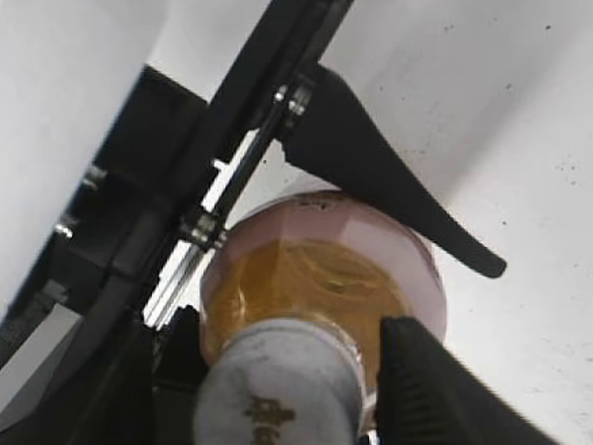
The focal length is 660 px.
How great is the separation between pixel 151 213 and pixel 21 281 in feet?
0.16

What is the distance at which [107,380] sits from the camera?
93mm

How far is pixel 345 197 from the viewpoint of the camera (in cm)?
17.5

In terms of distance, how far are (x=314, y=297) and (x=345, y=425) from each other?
0.04m

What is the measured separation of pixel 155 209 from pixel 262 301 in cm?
3.2

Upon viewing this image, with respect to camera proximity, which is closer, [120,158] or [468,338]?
[120,158]

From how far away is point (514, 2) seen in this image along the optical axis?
0.987 feet

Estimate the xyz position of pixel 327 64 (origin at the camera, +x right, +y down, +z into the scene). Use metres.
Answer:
(0.015, -0.075, 0.319)

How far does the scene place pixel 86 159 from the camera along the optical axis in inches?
3.87

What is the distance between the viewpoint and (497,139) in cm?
31.2

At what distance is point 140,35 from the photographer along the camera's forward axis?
0.315 ft

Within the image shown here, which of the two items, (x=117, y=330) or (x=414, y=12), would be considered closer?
(x=117, y=330)

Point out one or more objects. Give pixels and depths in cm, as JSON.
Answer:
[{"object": "cap", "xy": [277, 426], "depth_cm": 11.7}]

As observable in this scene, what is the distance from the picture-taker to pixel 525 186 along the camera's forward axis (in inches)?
12.35

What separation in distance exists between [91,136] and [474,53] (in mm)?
246

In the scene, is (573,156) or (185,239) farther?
(573,156)

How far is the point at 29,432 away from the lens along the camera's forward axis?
0.267 feet

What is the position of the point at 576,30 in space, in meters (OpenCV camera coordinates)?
(0.122, -0.084, 0.299)
